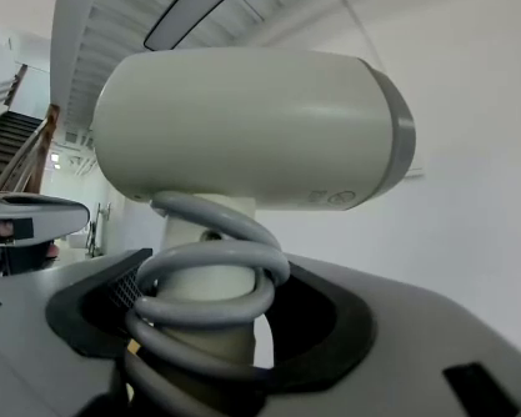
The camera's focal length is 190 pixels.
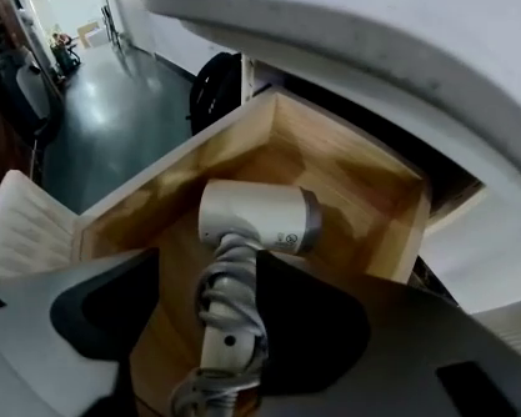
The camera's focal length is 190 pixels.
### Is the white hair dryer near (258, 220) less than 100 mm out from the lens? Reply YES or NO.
NO

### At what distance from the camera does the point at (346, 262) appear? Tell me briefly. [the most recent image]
The depth of the point at (346, 262) is 238 mm.

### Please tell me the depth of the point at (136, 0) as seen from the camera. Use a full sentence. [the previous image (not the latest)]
Relative to the camera, the point at (136, 0) sits at a depth of 588 mm.

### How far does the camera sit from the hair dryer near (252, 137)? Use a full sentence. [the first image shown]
Looking through the camera, the hair dryer near (252, 137) is about 67 mm away.

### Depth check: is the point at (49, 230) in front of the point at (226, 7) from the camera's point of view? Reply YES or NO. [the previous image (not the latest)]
YES

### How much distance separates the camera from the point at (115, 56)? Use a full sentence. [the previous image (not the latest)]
Relative to the camera, the point at (115, 56) sits at a depth of 1035 mm.

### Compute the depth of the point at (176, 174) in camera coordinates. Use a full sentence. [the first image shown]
The point at (176, 174) has a depth from the camera of 72 mm.

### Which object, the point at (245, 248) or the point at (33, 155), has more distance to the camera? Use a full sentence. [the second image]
Between the point at (33, 155) and the point at (245, 248), the one that lies farther from the camera is the point at (33, 155).

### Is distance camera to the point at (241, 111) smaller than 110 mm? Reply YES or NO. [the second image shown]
NO

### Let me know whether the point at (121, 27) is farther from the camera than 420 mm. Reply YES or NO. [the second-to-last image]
YES

